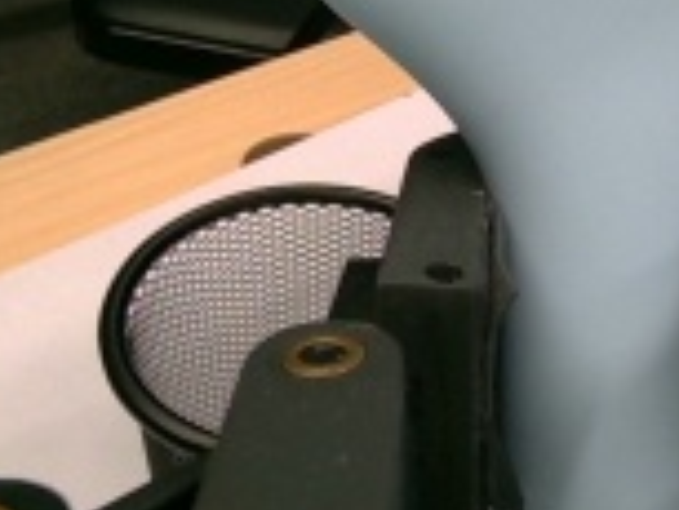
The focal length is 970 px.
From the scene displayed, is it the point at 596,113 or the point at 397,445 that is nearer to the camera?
the point at 397,445

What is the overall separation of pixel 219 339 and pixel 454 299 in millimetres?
195

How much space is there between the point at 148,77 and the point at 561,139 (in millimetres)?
1665

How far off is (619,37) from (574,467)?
0.04 metres

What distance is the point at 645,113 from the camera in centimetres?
8.6

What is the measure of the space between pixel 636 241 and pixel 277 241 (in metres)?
0.18

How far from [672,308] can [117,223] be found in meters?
0.37

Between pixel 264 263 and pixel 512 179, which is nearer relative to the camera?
pixel 512 179

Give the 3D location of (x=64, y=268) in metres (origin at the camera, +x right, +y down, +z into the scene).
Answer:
(-0.099, 0.004, 0.385)

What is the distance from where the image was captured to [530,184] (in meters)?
0.09

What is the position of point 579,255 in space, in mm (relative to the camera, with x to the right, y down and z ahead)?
(23, 0, 91)

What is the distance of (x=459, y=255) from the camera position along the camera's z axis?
8.4 centimetres

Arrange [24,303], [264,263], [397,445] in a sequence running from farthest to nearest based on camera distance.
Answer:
[24,303]
[264,263]
[397,445]

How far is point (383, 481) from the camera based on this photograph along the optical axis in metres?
0.06

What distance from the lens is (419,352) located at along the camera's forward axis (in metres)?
0.08

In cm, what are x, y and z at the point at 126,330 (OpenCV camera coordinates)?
(-4.5, 1.6, 22.8)

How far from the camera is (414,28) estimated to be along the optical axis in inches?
3.59

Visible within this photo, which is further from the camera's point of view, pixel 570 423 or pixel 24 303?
pixel 24 303

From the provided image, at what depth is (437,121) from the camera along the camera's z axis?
455mm

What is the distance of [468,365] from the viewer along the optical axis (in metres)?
0.08

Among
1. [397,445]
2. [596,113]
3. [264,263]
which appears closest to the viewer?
[397,445]

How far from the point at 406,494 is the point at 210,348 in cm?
20.3

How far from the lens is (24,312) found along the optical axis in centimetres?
36.9
